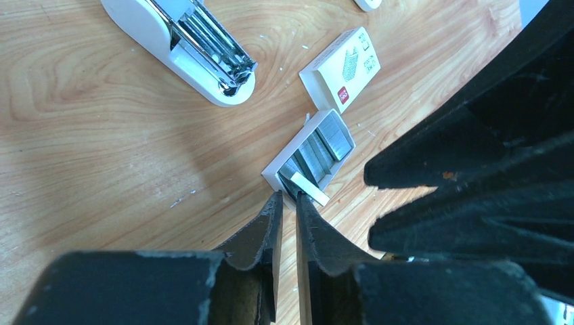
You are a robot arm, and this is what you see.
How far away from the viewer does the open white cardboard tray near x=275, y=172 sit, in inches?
5.7 in
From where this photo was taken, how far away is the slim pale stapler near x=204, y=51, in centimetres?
11.8 cm
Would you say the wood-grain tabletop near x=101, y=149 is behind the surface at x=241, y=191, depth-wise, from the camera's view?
no
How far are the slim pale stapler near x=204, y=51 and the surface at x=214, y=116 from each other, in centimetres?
3.0 cm
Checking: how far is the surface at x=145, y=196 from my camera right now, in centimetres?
11.8 cm
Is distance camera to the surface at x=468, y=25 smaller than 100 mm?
no
